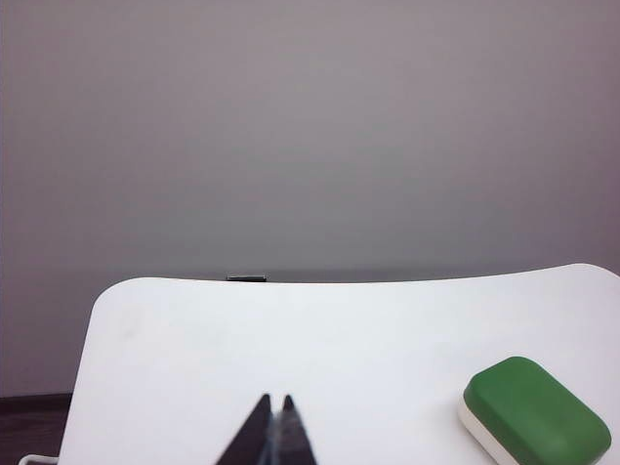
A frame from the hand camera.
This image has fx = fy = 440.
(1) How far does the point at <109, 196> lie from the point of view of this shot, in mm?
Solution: 798
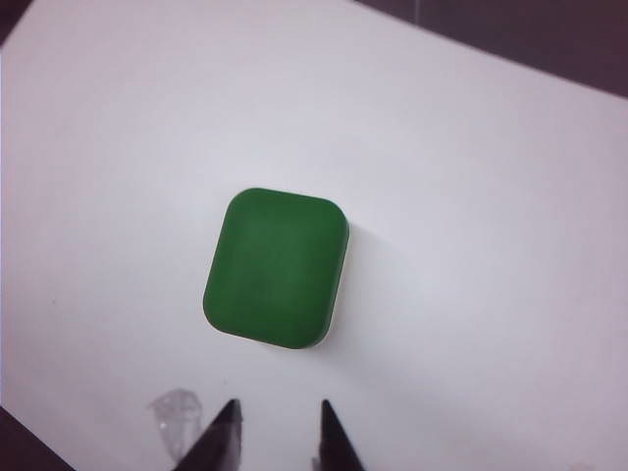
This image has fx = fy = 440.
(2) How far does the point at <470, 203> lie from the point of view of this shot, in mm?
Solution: 339
